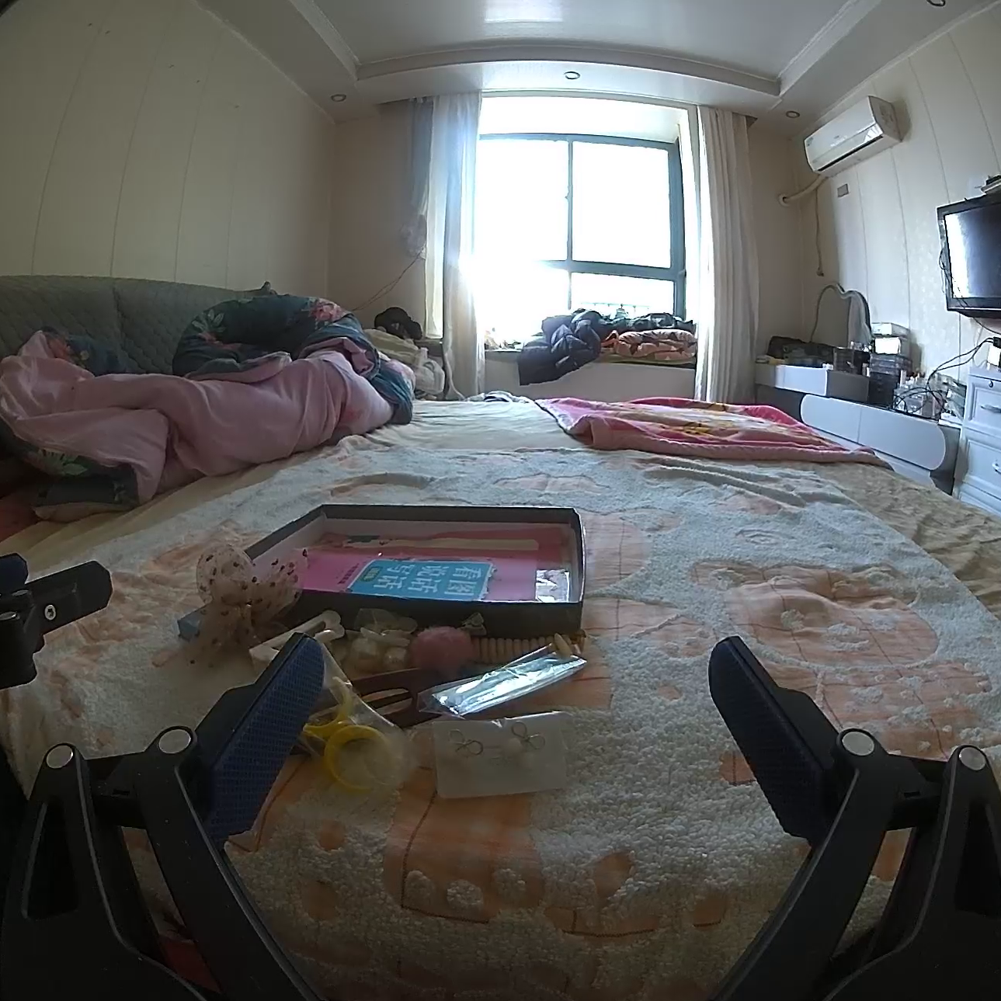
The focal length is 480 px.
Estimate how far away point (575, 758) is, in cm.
22.0
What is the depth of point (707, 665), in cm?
28.7
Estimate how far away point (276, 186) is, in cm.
201.5
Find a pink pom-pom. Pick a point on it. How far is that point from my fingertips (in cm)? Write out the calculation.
Where the fingertips would meet: pixel (518, 640), depth ≈ 12.9 cm
Pink pom-pom: pixel (440, 648), depth ≈ 27.7 cm
Forward = object depth − fingertip depth = 27.7 − 12.9 = 14.8 cm
Right of the fingertips ≈ -4.6 cm
Down from the fingertips ≈ 4.8 cm
Total distance = √(forward² + right² + down²) = √(14.8² + (-4.6)² + 4.8²) = 16.2 cm
